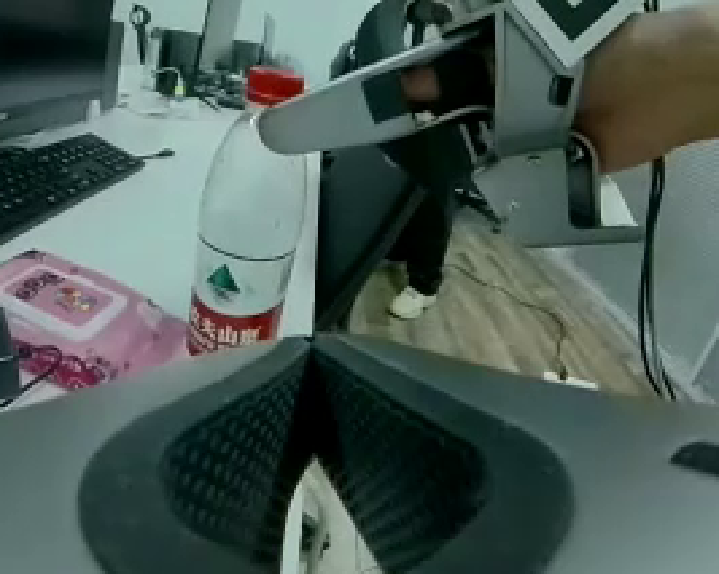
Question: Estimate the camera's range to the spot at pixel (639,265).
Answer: ~1.960 metres.

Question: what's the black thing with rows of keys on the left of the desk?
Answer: A computer keyboard

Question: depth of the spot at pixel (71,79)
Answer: ~0.487 metres.

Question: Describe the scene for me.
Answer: A gripper with dark textured fingers is at the bottom of the view, facing a white desk with a clear plastic bottle, a pink packet, a black keyboard and a monitor. Someone's arm and another gripper-like device reach in from the right, and a person in dark trousers and light shoes stands on the wood-look floor beyond.

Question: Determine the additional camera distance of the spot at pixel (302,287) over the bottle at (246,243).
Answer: ~0.230 metres.

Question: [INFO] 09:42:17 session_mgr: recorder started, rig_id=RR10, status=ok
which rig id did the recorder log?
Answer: The logged rig id is RR10.

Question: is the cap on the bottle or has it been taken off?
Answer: The cap is on the bottle.

